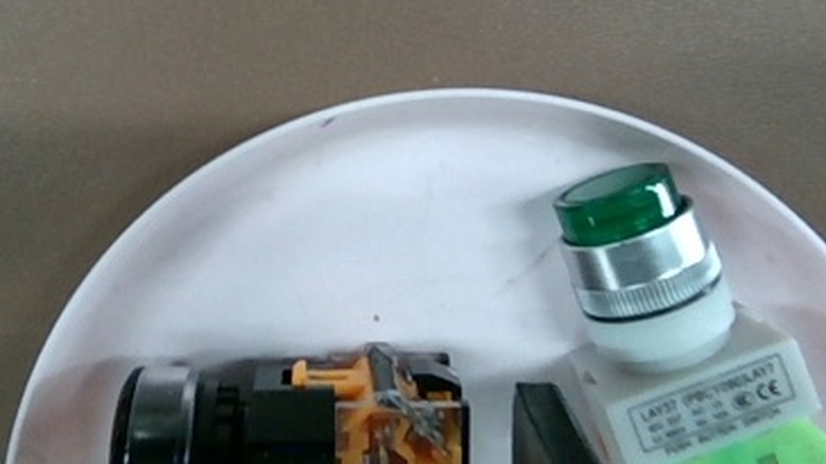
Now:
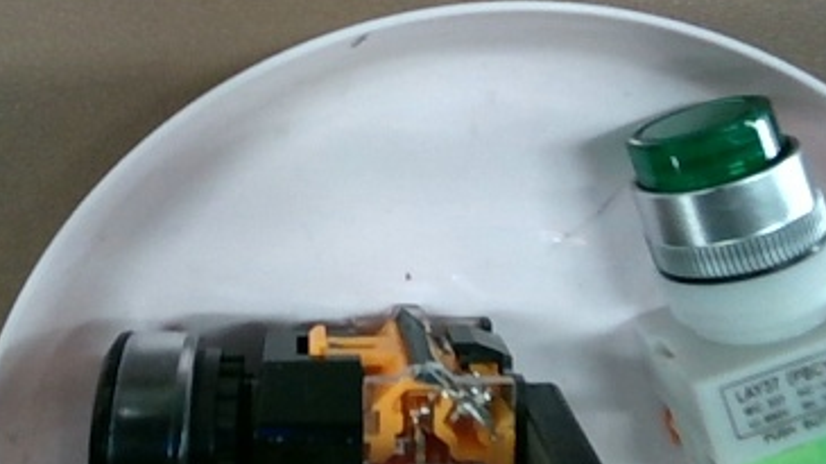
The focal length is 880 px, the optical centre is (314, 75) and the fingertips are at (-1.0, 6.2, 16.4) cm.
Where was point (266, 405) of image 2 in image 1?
[255, 427]
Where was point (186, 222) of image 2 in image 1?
[189, 274]
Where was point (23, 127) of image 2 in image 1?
[50, 194]
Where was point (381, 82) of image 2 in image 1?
[349, 154]
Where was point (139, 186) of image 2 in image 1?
[147, 245]
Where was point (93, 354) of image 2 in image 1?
[112, 386]
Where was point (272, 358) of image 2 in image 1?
[261, 388]
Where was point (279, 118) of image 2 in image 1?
[264, 185]
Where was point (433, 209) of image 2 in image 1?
[397, 260]
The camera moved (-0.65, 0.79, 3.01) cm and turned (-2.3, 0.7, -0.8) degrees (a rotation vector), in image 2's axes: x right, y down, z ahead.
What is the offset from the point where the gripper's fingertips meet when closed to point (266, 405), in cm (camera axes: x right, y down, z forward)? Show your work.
Same point in image 1: (255, 427)
Lens distortion: small
Corrected for the turn = (255, 427) rotated by (2.3, -0.7, 0.8) degrees = (241, 386)
Disparity in x = 241 − 266 = -25 px
Pixels from centre = 241 − 314 = -73 px
Depth = (focal length × move right − pixels from centre × move ahead) ÷ disparity = (880 × (-0.65) − (-73) × 3.01) ÷ (-25) = (-572 − (-219.73)) ÷ (-25) = -352.27 ÷ (-25) = 14.1 cm
Right of the camera = (x − centre x) × depth ÷ focal length = (266 − 314) × 14.1 ÷ 880 = -0.8 cm
Down from the camera = (y − centre y) × depth ÷ focal length = (405 − 75) × 14.1 ÷ 880 = 5.3 cm
Offset = (right, down, depth) − fingertips = (-0.8, 5.3, 14.1) − (-1.0, 6.2, 16.4) = (0.2, -0.9, -2.3) cm
Between the fingers? maybe
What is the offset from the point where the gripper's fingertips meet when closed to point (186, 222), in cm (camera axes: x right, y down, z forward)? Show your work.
Same point in image 1: (189, 274)
Lens distortion: small
Corrected for the turn = (189, 274) rotated by (2.3, -0.7, 0.8) degrees = (177, 236)
Disparity in y = 236 − 222 = 14 px
Pixels from centre = 236 − 75 = 161 px
Depth = (focal length × move down − pixels from centre × move ahead) ÷ disparity = (880 × 0.79 − 161 × 3.01) ÷ 14 = (695.2 − 484.61) ÷ 14 = 210.59 ÷ 14 = 15.0 cm
Right of the camera = (x − centre x) × depth ÷ focal length = (186 − 314) × 15.0 ÷ 880 = -2.2 cm
Down from the camera = (y − centre y) × depth ÷ focal length = (222 − 75) × 15.0 ÷ 880 = 2.5 cm
Offset = (right, down, depth) − fingertips = (-2.2, 2.5, 15.0) − (-1.0, 6.2, 16.4) = (-1.2, -3.7, -1.4) cm
Between the fingers? no
